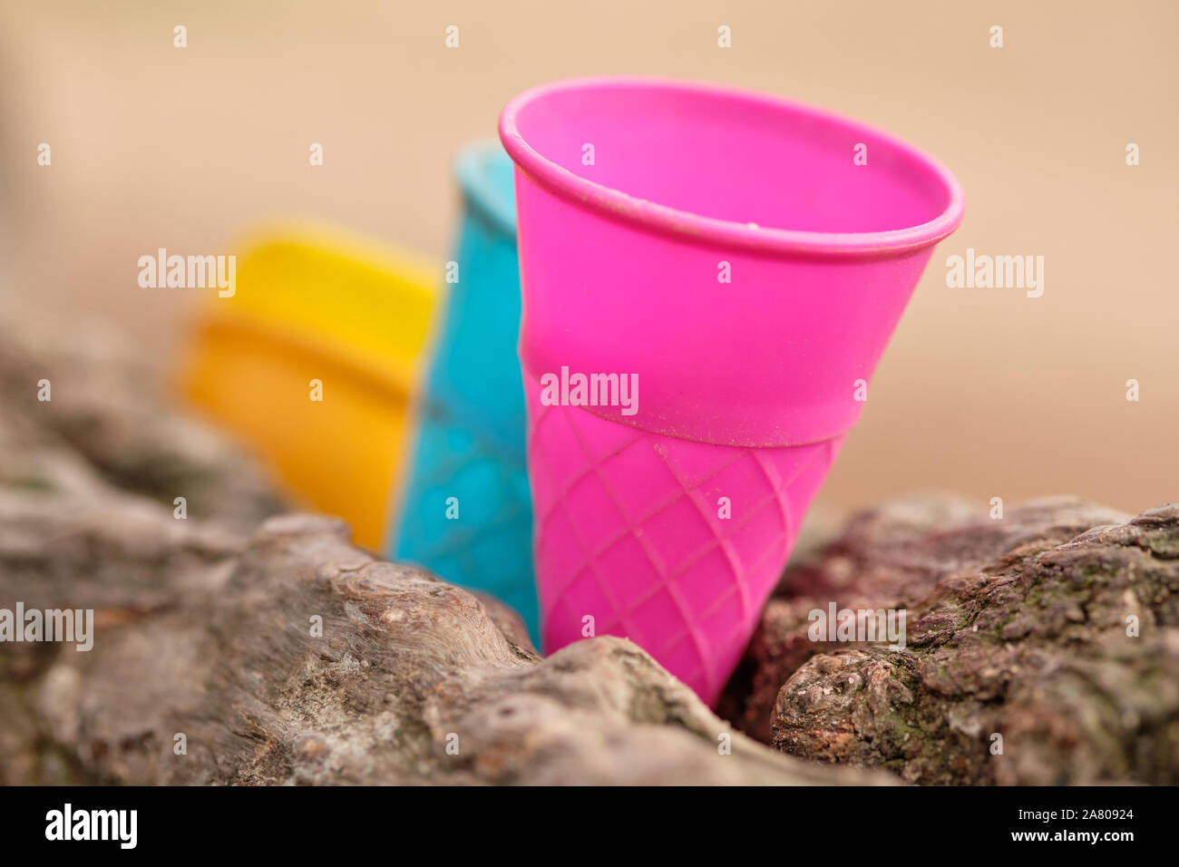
The blue plastic ice cream cone at (475, 408) is it farther from camera than the cone-shaped plastic toy at (698, 342)? (Y/N)
=> Y
How far off is the pink cone rim at (712, 224) from whoever took this picture? A rough figure will do. Write numbers in words.
=> two hundred eighteen millimetres
closer to camera: the spot at pixel (378, 679) or the spot at pixel (140, 587)?
=> the spot at pixel (378, 679)
Tell me the distance from the camera to the spot at pixel (39, 672). A rough figure will do. Write numbers in words.
=> two hundred ninety-six millimetres
the depth at the spot at pixel (614, 367)? A rough figure will do. Write numbers in words.
=> two hundred thirty-five millimetres
Compute the norm of the vector from the pink cone rim at (712, 224) to the spot at pixel (39, 672). A rough figure will do. Write numbers in words.
=> one hundred fifty-seven millimetres
